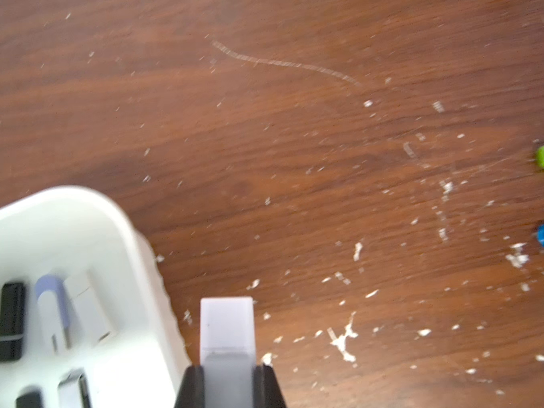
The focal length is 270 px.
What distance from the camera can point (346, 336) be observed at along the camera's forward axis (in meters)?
0.211

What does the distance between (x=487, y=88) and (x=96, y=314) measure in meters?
0.378

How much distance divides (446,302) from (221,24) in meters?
0.299

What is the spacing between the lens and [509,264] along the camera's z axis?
23.6 cm

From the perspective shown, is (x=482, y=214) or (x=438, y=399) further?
(x=482, y=214)

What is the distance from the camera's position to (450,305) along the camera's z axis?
0.736 feet

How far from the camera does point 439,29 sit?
0.282m

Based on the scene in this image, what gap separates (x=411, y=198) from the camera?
0.790ft

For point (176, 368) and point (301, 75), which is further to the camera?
point (301, 75)

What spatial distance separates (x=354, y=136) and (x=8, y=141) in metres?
0.316

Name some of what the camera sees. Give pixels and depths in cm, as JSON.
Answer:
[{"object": "storage box", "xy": [25, 203], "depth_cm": 14.9}, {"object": "frosted usb flash drive", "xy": [227, 323], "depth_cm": 8.9}]

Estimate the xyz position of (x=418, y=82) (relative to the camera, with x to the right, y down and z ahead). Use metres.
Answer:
(0.128, -0.101, 0.267)

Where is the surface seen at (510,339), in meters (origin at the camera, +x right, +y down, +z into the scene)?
(0.174, 0.094, 0.223)

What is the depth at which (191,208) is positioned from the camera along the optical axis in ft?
0.723

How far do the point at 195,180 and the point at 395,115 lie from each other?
0.184m

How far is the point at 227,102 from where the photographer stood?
246 millimetres

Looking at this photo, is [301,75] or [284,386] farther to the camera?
[301,75]

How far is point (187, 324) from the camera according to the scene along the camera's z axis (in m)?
0.199
